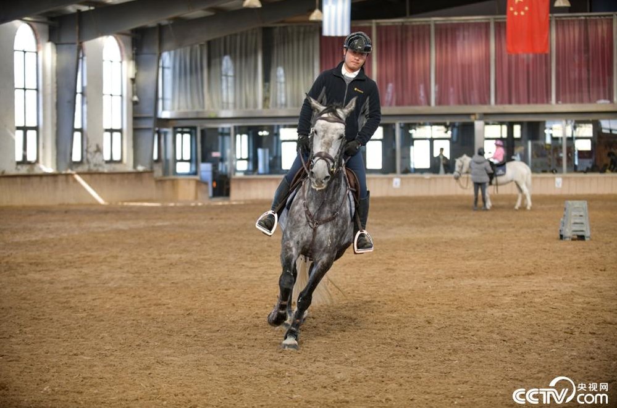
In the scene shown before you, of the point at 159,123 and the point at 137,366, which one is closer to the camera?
the point at 137,366

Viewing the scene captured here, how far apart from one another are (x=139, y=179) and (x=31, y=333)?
29.5 m

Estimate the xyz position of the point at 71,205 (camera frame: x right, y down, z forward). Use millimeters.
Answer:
(-8716, 46, 32438)

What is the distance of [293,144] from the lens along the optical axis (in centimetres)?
3994

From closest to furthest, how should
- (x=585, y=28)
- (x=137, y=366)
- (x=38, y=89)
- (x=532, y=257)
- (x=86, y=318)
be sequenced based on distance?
(x=137, y=366)
(x=86, y=318)
(x=532, y=257)
(x=38, y=89)
(x=585, y=28)

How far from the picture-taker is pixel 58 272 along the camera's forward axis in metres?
13.4

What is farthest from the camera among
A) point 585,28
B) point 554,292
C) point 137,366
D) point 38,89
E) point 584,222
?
point 585,28

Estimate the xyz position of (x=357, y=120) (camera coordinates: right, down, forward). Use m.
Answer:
(0.47, -0.80, 8.45)

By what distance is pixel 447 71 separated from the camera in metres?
39.2

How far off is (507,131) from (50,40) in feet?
64.6

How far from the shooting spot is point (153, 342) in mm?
7938

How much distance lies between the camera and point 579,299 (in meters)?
10.4

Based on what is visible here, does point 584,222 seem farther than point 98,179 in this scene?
No

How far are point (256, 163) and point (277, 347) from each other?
32411 millimetres

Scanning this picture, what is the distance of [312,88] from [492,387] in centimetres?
351

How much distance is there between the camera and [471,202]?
32.8 m

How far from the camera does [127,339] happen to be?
26.7 ft

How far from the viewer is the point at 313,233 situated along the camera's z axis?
7.94 m

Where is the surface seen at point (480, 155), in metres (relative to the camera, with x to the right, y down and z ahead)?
(5.36, -1.52, 27.48)

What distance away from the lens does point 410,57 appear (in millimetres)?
39438

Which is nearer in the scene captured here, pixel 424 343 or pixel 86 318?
pixel 424 343

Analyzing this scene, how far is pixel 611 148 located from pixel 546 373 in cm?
3412

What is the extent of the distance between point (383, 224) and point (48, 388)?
55.5 feet
